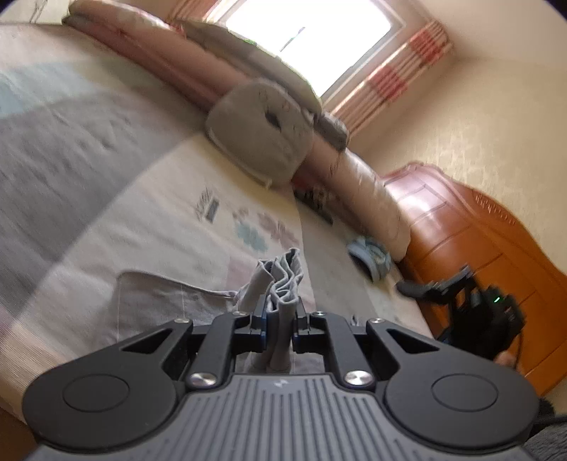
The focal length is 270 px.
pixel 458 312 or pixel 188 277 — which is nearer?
pixel 458 312

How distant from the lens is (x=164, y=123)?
52.6 centimetres

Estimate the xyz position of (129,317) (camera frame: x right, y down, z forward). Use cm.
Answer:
(-12.9, 6.8, 19.3)

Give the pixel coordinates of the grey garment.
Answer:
(280, 280)

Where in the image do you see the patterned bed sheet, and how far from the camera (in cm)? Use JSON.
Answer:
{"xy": [184, 213], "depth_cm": 36.0}

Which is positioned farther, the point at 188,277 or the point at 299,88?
the point at 299,88

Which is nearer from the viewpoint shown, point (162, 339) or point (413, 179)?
point (162, 339)

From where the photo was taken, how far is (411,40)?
187.1 centimetres

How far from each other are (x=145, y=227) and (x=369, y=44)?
9.734 feet

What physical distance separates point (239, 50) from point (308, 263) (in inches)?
32.10

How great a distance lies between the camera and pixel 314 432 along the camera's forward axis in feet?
0.14

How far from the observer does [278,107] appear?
0.75m

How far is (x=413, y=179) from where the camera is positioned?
65.97 inches

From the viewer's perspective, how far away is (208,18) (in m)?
1.75

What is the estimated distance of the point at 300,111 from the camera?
79.1 centimetres

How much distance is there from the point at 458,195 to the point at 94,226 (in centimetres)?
166.6

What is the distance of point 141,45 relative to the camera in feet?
2.18

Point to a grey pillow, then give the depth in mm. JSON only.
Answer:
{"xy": [262, 131], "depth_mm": 688}

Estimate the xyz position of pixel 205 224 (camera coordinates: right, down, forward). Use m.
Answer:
(-0.111, -0.021, 0.381)

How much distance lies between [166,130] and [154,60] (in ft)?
1.62
